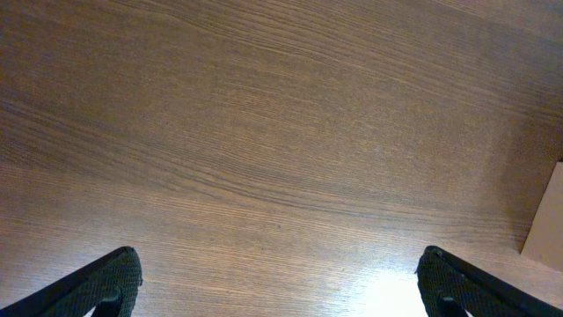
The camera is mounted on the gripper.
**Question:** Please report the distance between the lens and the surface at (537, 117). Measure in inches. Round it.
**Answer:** The camera is 15 in from the surface at (537, 117).

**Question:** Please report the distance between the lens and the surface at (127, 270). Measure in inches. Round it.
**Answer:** The camera is 3 in from the surface at (127, 270).

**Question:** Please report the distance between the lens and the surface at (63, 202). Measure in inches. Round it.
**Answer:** The camera is 11 in from the surface at (63, 202).

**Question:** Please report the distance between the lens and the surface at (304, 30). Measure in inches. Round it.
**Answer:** The camera is 12 in from the surface at (304, 30).

